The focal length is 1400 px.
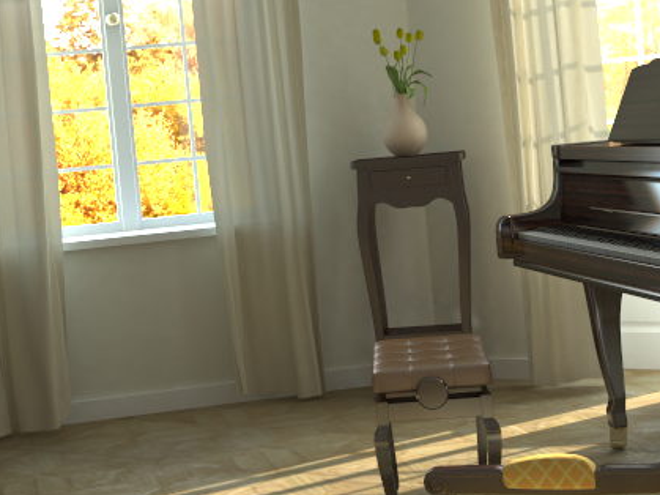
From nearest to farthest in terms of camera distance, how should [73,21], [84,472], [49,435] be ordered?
[84,472] < [49,435] < [73,21]

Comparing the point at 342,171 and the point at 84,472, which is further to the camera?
the point at 342,171

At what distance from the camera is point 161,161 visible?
6.98 m

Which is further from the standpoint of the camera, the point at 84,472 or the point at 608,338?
the point at 84,472

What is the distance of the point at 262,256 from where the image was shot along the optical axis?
21.8ft

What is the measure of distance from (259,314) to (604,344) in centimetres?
194

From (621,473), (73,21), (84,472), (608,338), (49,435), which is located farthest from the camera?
(73,21)

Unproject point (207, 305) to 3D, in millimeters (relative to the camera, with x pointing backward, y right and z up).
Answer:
(-6769, -595, -276)

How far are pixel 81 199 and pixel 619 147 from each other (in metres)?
3.12

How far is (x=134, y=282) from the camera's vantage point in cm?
669

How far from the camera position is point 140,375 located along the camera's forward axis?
6.72 m

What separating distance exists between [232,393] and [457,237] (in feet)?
4.38

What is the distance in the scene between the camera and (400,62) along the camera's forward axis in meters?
6.89

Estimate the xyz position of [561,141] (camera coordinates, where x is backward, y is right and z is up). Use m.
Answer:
(-6.36, 1.05, 0.48)

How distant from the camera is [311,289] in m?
6.74

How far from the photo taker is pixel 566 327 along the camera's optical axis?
649 centimetres

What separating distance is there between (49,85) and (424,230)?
198 cm

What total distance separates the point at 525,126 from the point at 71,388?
8.08 feet

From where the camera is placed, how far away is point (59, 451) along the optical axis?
6.09 m

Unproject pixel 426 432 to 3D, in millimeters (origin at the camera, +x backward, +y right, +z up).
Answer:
(-5872, 395, -762)

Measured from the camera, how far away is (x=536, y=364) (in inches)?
256

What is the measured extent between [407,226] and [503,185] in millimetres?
539

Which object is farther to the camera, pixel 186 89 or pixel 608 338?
pixel 186 89
